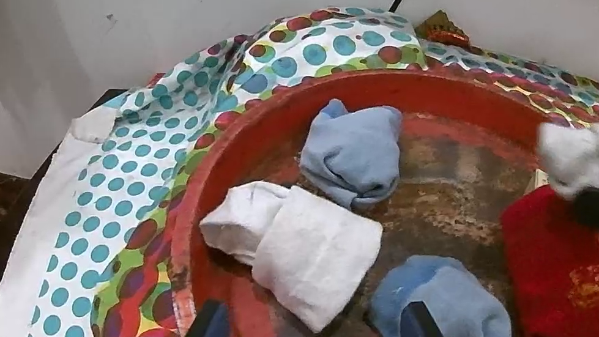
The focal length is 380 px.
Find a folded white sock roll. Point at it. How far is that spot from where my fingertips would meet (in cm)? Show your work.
Where the fingertips would meet: pixel (312, 304), depth ≈ 13.1 cm
Folded white sock roll: pixel (301, 246), depth ≈ 16.8 cm
Forward = object depth − fingertip depth = 16.8 − 13.1 = 3.7 cm
Right of the fingertips ≈ -0.5 cm
Down from the fingertips ≈ -1.7 cm
Straight-line distance = √(forward² + right² + down²) = √(3.7² + (-0.5)² + (-1.7)²) = 4.1 cm
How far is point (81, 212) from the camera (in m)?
0.416
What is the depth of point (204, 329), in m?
0.098
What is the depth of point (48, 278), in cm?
35.2
